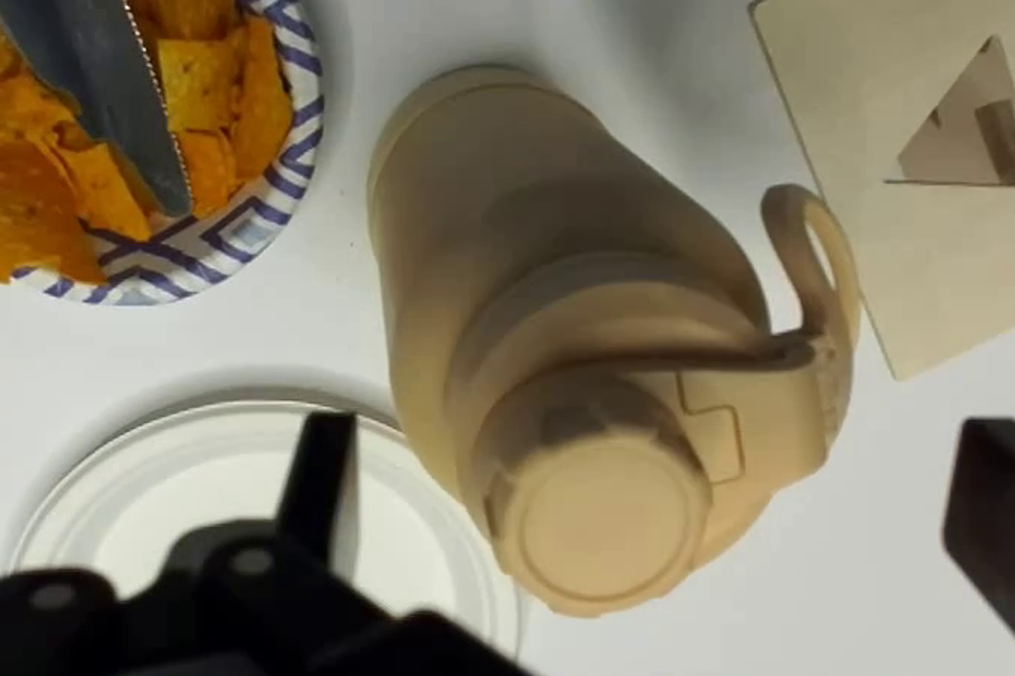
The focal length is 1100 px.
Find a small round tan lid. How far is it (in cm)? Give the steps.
Pixel: (589, 478)
Opposite edges: (545, 378), (635, 602)
Size in pixels = √((635 - 545)² + (602 - 378)²) = 241 px
Real size ≈ 4.4 cm
Distance from the camera = focal length × real size / size in pixels = 1100 × 4.4 / 241 = 20.1 cm
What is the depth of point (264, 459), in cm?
47.0
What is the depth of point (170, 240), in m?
0.42
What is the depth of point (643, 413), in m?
0.20
